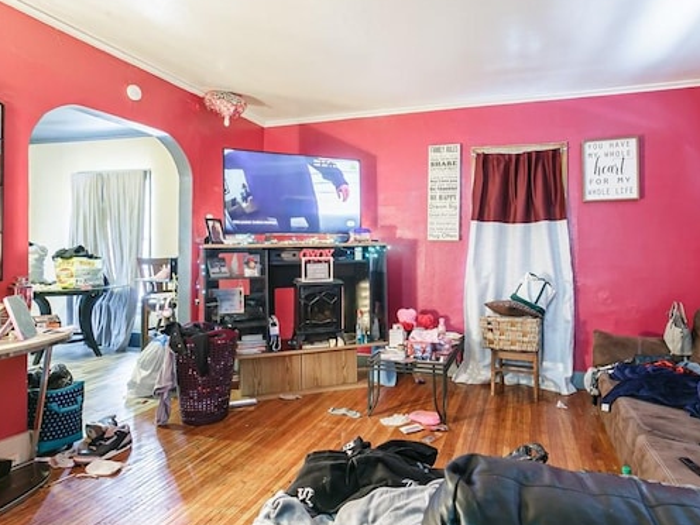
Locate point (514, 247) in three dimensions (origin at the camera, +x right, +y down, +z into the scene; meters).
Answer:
(1.51, -0.14, 3.54)

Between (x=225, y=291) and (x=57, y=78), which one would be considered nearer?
(x=57, y=78)

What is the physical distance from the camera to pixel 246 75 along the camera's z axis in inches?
129

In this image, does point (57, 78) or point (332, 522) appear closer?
point (332, 522)

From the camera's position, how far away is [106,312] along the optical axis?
5.18 meters

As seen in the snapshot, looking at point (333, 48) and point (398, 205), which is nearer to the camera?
point (333, 48)

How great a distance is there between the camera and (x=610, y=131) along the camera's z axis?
3233mm

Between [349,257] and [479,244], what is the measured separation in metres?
1.22

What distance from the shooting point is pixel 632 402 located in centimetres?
207

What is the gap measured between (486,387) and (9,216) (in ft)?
11.6

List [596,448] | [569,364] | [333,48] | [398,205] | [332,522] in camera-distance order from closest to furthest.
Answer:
[332,522] → [596,448] → [333,48] → [569,364] → [398,205]

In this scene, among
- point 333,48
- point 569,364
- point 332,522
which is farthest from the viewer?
point 569,364

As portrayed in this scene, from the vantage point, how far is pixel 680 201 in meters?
3.06

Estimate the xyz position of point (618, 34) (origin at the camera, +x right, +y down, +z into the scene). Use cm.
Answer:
(170, -144, 236)

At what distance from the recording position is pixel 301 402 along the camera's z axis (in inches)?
130

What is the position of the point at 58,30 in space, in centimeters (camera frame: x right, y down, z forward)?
(-175, -141, 261)

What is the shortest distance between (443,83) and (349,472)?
119 inches

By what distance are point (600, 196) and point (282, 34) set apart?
282 cm

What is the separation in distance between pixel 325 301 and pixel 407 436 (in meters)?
1.45

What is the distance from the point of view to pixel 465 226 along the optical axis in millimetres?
3776

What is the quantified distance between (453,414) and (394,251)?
170 centimetres

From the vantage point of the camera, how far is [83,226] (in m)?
5.38

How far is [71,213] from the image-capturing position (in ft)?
18.0
